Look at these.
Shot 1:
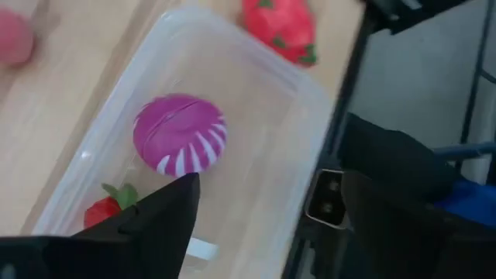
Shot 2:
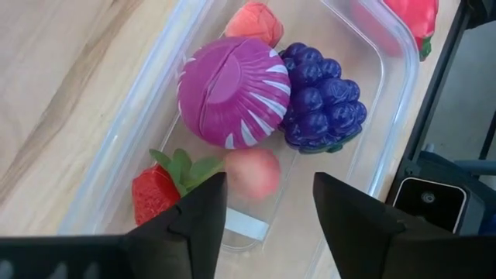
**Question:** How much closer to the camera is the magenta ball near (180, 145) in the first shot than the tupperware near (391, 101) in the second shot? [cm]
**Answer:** 6.7 centimetres

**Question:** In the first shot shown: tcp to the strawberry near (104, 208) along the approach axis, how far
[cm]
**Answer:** 2.9 centimetres

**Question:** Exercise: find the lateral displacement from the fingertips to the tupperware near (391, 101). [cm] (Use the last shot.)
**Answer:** right 10.5 centimetres

